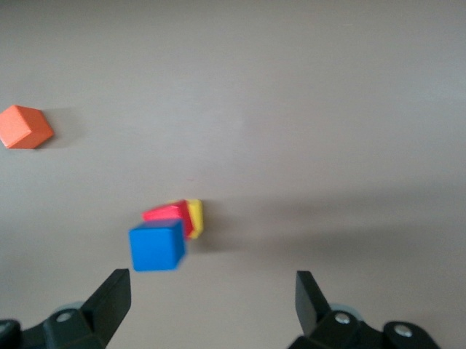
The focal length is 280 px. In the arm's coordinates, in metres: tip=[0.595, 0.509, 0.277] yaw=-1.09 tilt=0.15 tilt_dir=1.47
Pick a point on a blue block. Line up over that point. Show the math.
Blue block: at (156, 246)
Spot straight below the gripper: (248, 207)
Offset right in the picture ≈ -0.091 m
Offset up in the picture ≈ -0.021 m
Picture right, in the arm's axes = (cos(yaw), sin(yaw)) = (cos(-1.09), sin(-1.09)) = (0.462, -0.887)
Picture up, in the arm's axes = (-sin(yaw), cos(yaw)) = (0.887, 0.462)
Move = offset right * picture right + offset up * picture up = -0.091 * (0.462, -0.887) + (-0.021) * (0.887, 0.462) = (-0.061, 0.071) m
New position = tip + move = (0.595, 0.509) + (-0.061, 0.071) = (0.534, 0.580) m
Distance to move = sqrt((-0.061)^2 + 0.071^2) = 0.094 m
Lined up before moving (within 0.02 m)? 0.094 >= 0.02, so no
